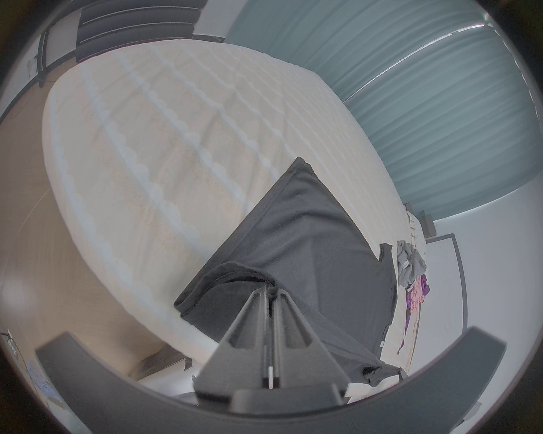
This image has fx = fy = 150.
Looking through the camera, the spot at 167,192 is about 135 millimetres away.
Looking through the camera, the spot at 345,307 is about 233 millimetres away.
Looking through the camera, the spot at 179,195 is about 142 millimetres away.
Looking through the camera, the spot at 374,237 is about 397 millimetres away.
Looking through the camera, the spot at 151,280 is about 109 millimetres away.
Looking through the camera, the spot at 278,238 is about 196 millimetres away.
